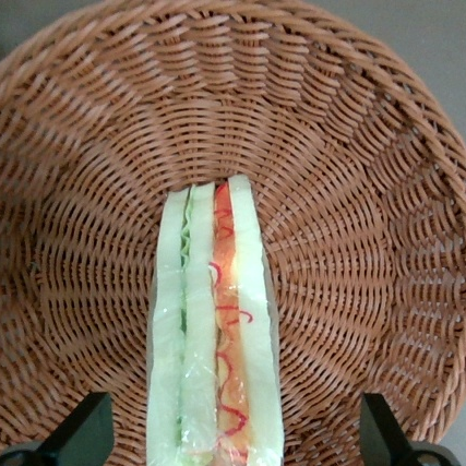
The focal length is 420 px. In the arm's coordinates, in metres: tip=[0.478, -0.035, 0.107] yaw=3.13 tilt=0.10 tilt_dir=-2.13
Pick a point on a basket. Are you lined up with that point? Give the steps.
Basket: at (390, 218)
Spot straight below the gripper: (240, 403)
Gap right in the picture ≈ 0.089 m
Gap up in the picture ≈ 0.073 m
Picture right, in the arm's axes = (cos(yaw), sin(yaw)) = (cos(3.13), sin(3.13)) = (-1.000, 0.012)
Picture up, in the arm's axes = (-sin(yaw), cos(yaw)) = (-0.012, -1.000)
Move = gap right * picture right + gap up * picture up = 0.089 * (-1.000, 0.012) + 0.073 * (-0.012, -1.000) = (-0.090, -0.072) m
Target = tip + move = (0.478, -0.035) + (-0.090, -0.072) = (0.388, -0.107) m
Distance to move = sqrt((-0.090)^2 + (-0.072)^2) = 0.115 m
Lined up (within 0.02 m)? 0.115 >= 0.02, so no
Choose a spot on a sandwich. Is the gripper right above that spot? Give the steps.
Sandwich: at (211, 348)
Spot straight below the gripper: (240, 403)
Gap right in the picture ≈ -0.011 m
Gap up in the picture ≈ 0.020 m
Picture right, in the arm's axes = (cos(yaw), sin(yaw)) = (cos(3.13), sin(3.13)) = (-1.000, 0.012)
Picture up, in the arm's axes = (-sin(yaw), cos(yaw)) = (-0.012, -1.000)
Move = gap right * picture right + gap up * picture up = -0.011 * (-1.000, 0.012) + 0.020 * (-0.012, -1.000) = (0.011, -0.020) m
Target = tip + move = (0.478, -0.035) + (0.011, -0.020) = (0.489, -0.055) m
Distance to move = sqrt(0.011^2 + (-0.020)^2) = 0.023 m
Lined up (within 0.02 m)? 0.023 >= 0.02, so no
